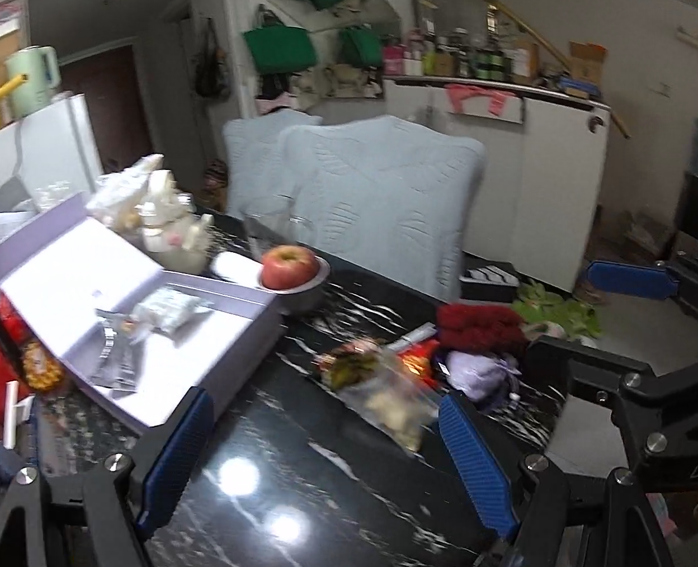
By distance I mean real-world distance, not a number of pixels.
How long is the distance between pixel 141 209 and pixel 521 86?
1.508 meters

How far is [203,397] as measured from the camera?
9.9 centimetres

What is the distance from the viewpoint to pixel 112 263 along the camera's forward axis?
44.8 centimetres

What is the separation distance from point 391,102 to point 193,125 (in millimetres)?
2053

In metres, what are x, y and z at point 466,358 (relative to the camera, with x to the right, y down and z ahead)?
(0.122, 0.076, 0.337)

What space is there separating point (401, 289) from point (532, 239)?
1.323m

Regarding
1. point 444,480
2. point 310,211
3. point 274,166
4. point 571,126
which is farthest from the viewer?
point 571,126

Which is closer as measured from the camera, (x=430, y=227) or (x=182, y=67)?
(x=430, y=227)

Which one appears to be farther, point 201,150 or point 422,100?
point 201,150

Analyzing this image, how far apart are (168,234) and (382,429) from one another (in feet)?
1.397

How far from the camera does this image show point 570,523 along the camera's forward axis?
5.7 centimetres

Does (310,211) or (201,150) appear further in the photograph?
(201,150)

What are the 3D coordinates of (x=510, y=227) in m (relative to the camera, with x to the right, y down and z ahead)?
(0.802, -0.281, 1.552)

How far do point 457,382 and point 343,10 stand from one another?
2780 millimetres

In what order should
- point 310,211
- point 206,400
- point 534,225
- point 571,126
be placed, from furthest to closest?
point 534,225
point 571,126
point 310,211
point 206,400

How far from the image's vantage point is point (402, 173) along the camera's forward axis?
0.606 metres

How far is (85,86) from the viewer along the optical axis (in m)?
2.340

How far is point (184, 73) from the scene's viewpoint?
2459 millimetres

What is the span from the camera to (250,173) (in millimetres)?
1029

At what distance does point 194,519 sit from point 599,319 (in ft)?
5.953

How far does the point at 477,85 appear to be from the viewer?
1314mm

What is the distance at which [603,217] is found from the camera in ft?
6.533

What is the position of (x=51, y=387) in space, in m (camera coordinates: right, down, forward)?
(-0.411, 0.142, 0.327)
